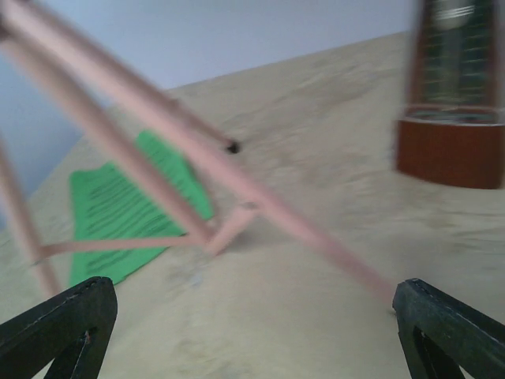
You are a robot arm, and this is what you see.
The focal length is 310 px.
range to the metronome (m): 0.243
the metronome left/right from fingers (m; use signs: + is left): -0.154
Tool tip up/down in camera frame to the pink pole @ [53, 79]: up
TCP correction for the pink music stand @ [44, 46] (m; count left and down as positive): 0.098, -0.068
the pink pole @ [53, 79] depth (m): 0.169
